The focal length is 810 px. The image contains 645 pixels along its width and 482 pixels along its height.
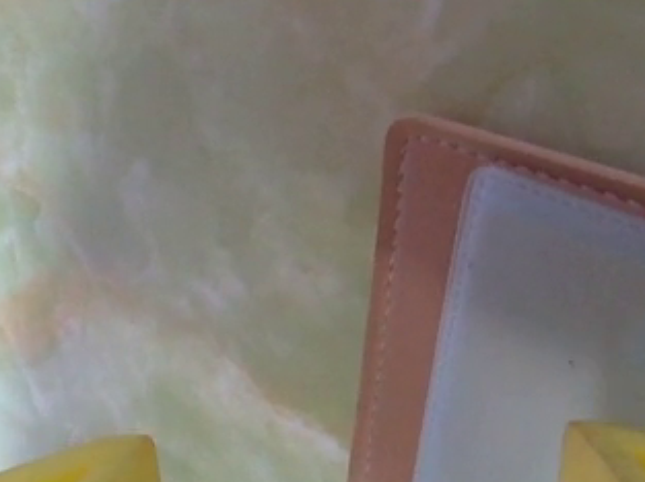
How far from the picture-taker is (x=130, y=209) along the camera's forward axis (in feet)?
0.58

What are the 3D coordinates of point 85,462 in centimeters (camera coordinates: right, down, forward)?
(-2.4, 2.3, 8.6)

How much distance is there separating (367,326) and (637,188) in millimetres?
54

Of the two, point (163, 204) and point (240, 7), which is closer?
point (240, 7)

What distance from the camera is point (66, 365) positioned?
0.21m

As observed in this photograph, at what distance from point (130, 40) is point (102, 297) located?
2.51 inches

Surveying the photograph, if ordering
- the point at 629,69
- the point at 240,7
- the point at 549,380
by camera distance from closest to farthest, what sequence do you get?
the point at 629,69 < the point at 549,380 < the point at 240,7

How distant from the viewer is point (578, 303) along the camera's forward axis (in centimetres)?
11.1

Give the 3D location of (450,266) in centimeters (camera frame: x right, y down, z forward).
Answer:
(2.0, 0.4, 12.3)

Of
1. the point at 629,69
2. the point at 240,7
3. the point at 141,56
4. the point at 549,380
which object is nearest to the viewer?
the point at 629,69

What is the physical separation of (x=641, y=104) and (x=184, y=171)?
0.09m

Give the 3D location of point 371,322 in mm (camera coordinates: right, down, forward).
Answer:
(8, 13, 137)

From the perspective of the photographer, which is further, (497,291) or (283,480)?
(283,480)

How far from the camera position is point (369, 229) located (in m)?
0.13

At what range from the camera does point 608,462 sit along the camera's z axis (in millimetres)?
81

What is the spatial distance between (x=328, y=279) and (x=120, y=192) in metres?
0.06

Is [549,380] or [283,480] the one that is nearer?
[549,380]

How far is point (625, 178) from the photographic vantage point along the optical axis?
101mm

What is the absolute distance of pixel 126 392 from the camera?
0.20 meters

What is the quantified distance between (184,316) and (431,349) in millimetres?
63

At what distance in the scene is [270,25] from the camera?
0.442 feet

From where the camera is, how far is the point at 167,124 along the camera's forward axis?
6.32 inches

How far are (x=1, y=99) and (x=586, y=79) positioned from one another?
155mm
